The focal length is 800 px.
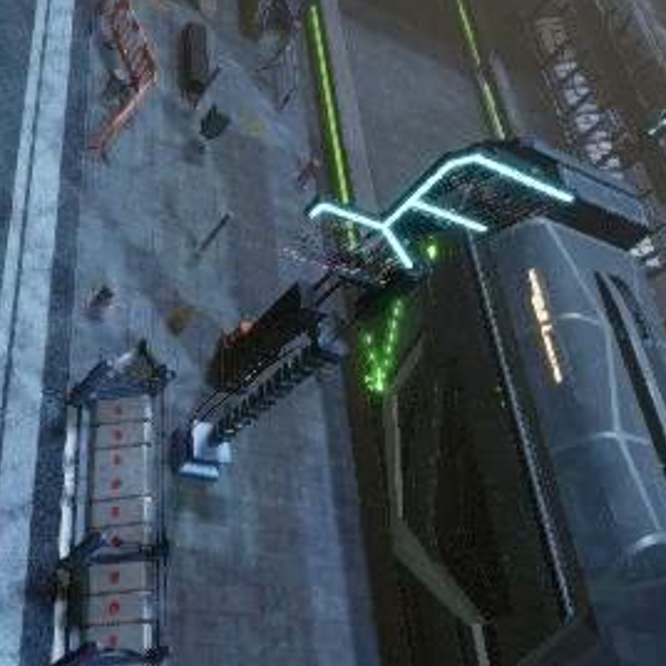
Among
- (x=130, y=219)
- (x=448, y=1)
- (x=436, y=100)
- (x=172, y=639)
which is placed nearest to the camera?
(x=172, y=639)

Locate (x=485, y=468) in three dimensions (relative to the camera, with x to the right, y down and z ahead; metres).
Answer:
(2.02, 1.87, 11.22)

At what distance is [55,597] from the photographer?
9.35 m

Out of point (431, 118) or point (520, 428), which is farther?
point (431, 118)

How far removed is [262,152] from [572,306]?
6748 mm

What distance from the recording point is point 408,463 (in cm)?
1267

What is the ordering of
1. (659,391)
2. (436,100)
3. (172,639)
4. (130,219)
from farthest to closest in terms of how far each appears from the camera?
(436,100)
(130,219)
(659,391)
(172,639)

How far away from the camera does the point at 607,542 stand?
11786 millimetres

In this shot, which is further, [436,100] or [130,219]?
[436,100]

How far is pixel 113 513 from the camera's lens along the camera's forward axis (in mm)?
9845

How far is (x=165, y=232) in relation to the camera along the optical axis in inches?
533

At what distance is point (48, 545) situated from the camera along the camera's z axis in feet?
31.6

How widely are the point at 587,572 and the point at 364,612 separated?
3.45m

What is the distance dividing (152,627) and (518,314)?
7.56 m

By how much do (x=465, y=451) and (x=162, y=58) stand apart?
9945 millimetres

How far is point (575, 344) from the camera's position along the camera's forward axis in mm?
13286

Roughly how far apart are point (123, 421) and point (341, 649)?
4.59m

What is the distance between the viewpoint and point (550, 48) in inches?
1080

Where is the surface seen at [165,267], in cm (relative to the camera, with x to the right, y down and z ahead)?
(-288, -110, 1314)

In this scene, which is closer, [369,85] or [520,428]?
[520,428]

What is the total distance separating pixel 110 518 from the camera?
9.82 meters

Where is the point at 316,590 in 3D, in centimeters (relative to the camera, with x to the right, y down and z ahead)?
(-30, 381, 1173)

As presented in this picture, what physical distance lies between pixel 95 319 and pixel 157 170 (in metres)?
3.69
